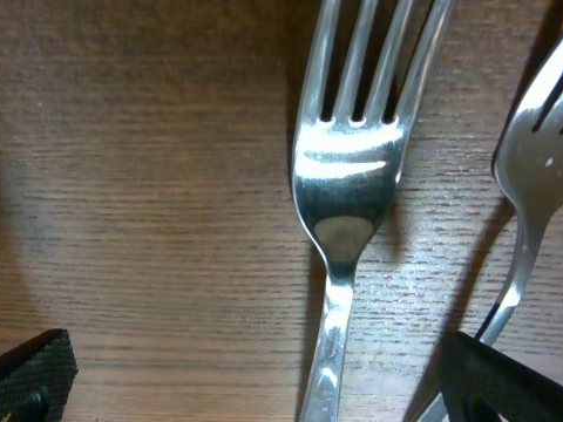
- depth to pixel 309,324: 12.3 cm
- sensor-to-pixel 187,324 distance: 12.2 cm
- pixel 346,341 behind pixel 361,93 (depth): 4.1 cm
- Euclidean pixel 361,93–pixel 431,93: 1.6 cm
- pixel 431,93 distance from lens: 8.6 cm
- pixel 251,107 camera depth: 8.6 cm
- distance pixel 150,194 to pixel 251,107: 3.5 cm
